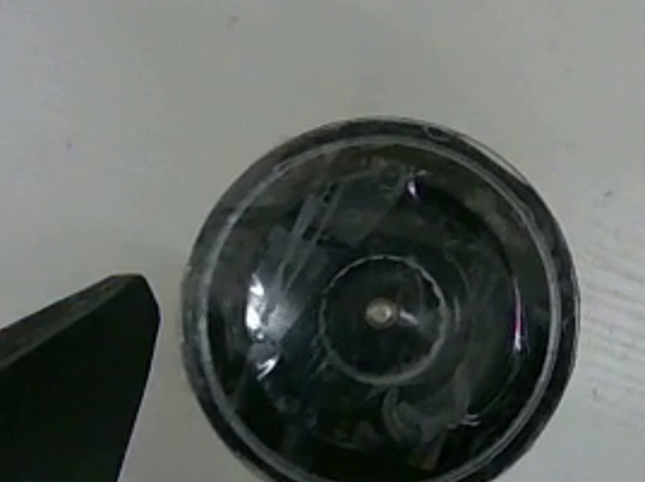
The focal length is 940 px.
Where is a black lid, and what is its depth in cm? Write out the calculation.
Pixel: (382, 284)
Endpoints: (183, 316), (576, 316)
Span in the image = 576 − 183 = 393 px
Real span ≈ 6.2 cm
Distance = focal length × real span / span in the image = 940 × 6.2 / 393 = 14.8 cm
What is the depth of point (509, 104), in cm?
29.5
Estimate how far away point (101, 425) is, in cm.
13.1
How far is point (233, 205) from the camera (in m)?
0.15
